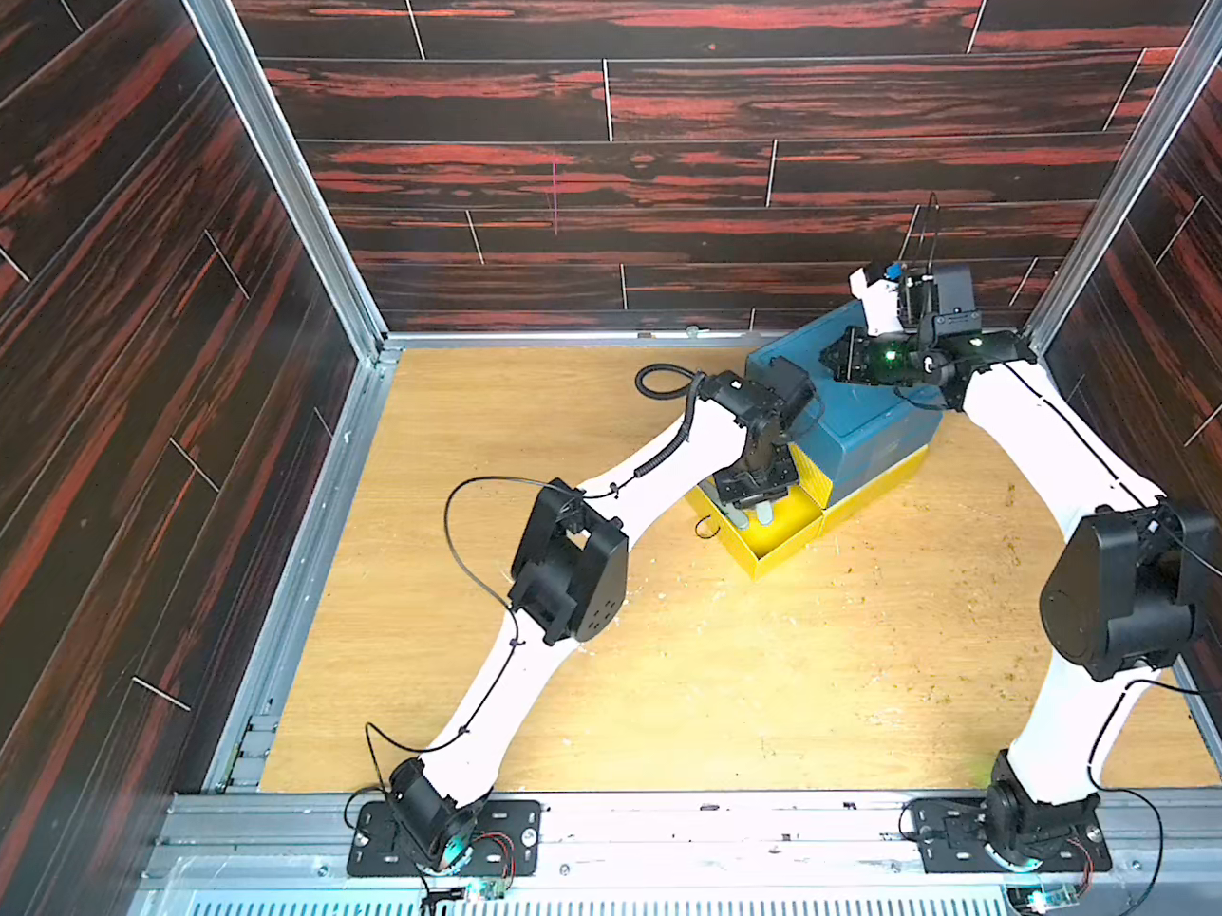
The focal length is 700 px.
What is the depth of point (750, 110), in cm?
92.1
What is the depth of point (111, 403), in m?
0.694
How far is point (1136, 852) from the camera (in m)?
0.740
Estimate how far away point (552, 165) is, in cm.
98.4
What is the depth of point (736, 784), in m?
0.789
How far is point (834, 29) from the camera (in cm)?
83.7
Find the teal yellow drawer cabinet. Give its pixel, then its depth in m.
(860, 434), 0.825 m
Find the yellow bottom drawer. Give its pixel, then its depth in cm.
(798, 518), 99.4 cm
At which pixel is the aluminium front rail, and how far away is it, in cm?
(602, 853), 74.6 cm
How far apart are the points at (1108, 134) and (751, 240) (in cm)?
50.9
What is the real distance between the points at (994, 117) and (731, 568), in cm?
70.3
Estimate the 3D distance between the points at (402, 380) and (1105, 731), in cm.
107.5
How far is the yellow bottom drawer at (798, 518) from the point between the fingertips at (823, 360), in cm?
23.6
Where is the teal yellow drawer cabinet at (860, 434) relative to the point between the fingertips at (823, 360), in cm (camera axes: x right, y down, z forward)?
2.5, 9.4, -8.7
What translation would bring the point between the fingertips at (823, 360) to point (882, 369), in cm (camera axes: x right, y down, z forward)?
4.0, 1.9, -12.2
